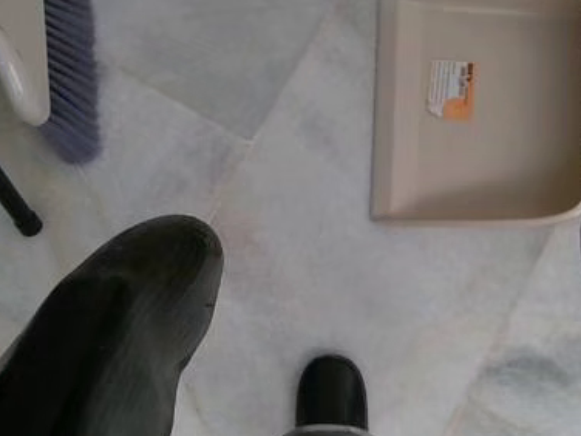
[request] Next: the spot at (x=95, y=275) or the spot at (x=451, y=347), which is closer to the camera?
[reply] spot at (x=95, y=275)
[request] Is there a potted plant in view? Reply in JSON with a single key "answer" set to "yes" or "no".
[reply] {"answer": "no"}
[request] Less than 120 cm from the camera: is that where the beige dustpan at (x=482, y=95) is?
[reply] yes
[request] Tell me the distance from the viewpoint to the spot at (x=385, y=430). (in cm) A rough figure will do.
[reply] 64
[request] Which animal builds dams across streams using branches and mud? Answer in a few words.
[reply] The beaver
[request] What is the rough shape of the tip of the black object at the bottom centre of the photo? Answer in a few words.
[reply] Rounded, like a dome
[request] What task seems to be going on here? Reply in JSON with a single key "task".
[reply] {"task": "sweeping or tidying the floor"}
